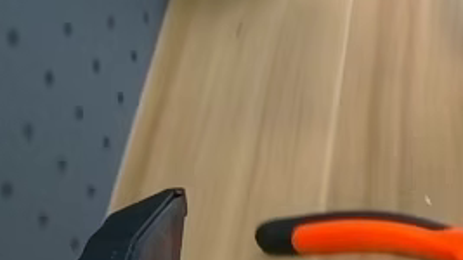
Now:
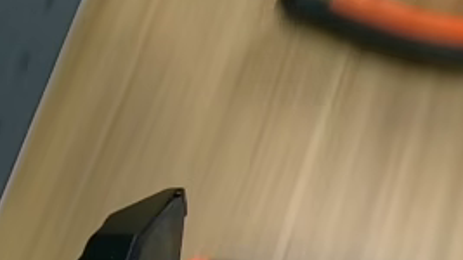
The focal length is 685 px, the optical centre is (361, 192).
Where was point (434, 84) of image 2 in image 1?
out of view
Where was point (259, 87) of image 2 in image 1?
out of view
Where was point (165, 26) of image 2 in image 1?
out of view
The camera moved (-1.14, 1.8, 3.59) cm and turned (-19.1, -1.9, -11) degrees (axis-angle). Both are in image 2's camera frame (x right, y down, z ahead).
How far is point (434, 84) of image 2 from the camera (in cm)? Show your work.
Match in image 1: out of view, so can't triangulate
Estimated depth ≈ 23.8 cm
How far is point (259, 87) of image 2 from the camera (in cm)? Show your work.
Match in image 1: out of view, so can't triangulate
Estimated depth ≈ 24.3 cm
